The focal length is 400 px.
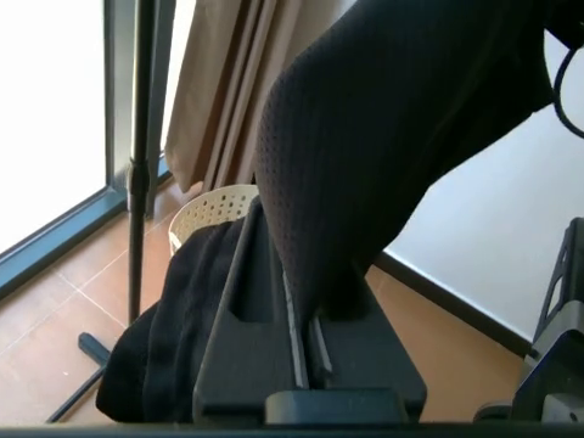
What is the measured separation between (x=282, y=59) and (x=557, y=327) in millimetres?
971

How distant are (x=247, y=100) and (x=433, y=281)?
3.232 ft

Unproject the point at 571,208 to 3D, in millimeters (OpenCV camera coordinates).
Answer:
(810, -30, 1213)

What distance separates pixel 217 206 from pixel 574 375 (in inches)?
39.61

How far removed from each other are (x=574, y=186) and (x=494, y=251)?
318 millimetres

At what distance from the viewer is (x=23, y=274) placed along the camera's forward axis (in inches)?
44.10

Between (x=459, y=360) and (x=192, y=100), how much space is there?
1299mm

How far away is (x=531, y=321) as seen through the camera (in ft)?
4.881

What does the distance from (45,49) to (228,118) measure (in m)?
0.556

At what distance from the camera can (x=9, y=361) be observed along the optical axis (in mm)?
974

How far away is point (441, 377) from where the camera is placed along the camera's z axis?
1.390 metres

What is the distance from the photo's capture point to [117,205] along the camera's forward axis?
1.398 metres

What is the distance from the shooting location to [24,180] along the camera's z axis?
109.9cm

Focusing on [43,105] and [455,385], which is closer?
[43,105]

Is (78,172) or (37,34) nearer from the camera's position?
(37,34)

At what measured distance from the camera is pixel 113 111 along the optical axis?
3.843ft

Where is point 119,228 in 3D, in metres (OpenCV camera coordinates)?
(-0.629, 0.033, 1.380)

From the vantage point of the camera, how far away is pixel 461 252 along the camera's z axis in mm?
1460

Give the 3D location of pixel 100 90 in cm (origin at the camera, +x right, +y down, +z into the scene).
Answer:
(-59.6, -40.0, 116.7)

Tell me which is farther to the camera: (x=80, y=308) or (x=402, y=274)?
(x=402, y=274)

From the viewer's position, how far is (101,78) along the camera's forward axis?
45.03 inches
